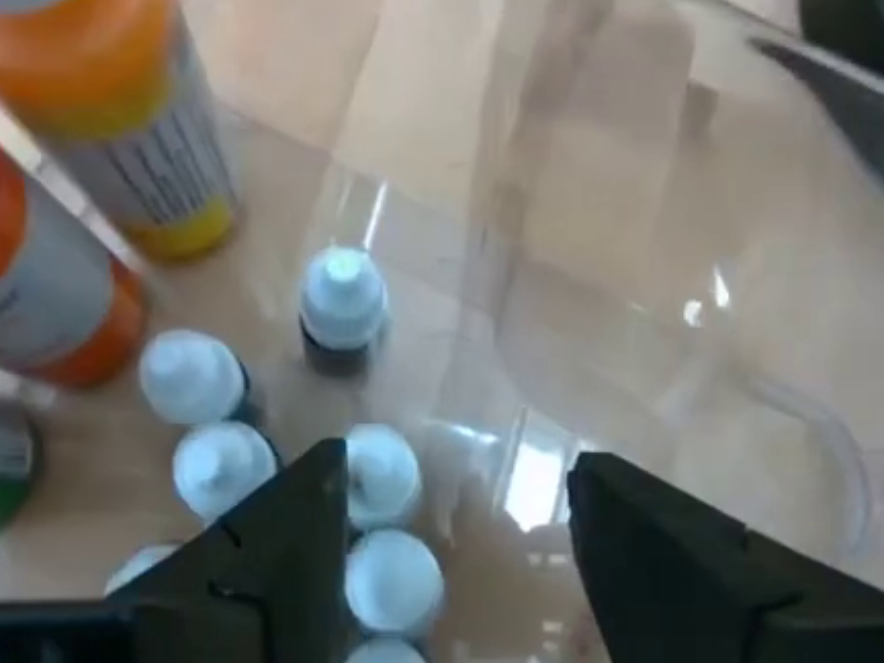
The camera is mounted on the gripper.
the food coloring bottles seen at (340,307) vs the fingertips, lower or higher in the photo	Higher.
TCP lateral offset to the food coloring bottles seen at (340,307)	2 cm left.
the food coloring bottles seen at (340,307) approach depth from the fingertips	2 cm.
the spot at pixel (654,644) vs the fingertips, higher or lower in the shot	Lower.
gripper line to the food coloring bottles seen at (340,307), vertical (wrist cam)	2 cm up.
